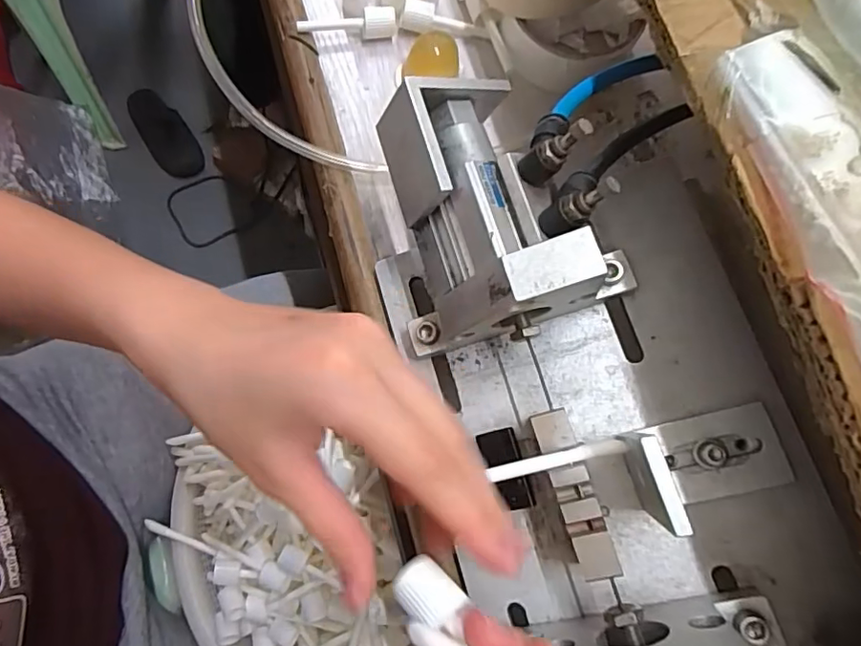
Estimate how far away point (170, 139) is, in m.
1.113
